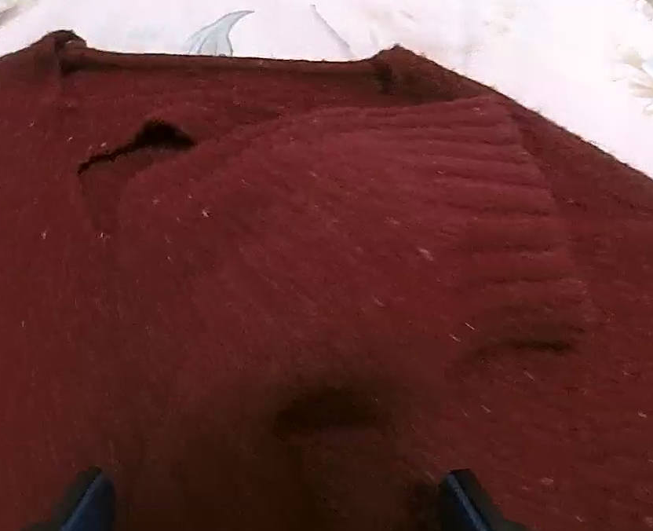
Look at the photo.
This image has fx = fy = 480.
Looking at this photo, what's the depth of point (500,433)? 0.136 metres from the camera.
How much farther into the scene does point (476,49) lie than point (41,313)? 0.078 metres farther.
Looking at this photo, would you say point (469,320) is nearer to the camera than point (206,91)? Yes.
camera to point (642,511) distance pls Somewhere near 0.122 metres.
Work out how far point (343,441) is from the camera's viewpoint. Approximately 0.134 metres.
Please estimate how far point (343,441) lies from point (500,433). It's about 0.049 metres.
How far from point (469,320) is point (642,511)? Roughly 0.092 metres in a straight line.
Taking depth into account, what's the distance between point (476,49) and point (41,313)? Around 0.241 metres.
